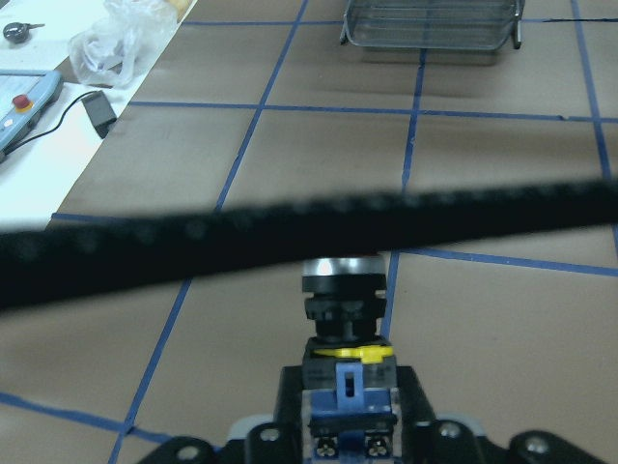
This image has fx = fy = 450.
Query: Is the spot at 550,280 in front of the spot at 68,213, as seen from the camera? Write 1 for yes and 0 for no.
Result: 1
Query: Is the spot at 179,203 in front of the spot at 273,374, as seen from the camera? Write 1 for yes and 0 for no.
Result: 0
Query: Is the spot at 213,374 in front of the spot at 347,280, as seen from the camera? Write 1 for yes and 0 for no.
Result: 0
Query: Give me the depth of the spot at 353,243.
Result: 4.5 inches.
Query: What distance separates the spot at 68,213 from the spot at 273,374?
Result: 15.4 inches.
